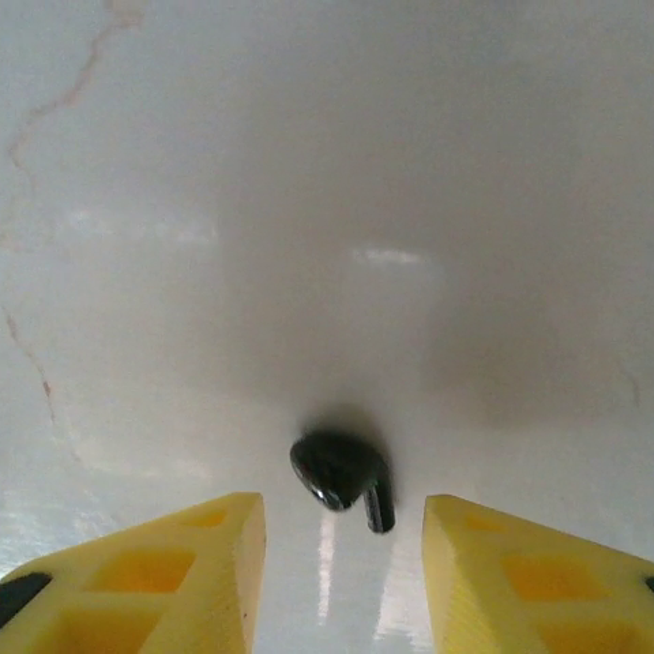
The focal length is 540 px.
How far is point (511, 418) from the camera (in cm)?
9.9
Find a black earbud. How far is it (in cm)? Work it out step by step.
Position in the image: (342, 472)
Opposite edges: (330, 510), (366, 439)
Apparent size = √((366 - 330)² + (510 - 439)²) = 80 px
Physical size ≈ 1.5 cm
Depth = focal length × physical size / apparent size = 540 × 1.5 / 80 = 10.1 cm
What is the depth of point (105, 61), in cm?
6.7
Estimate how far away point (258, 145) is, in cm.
7.2
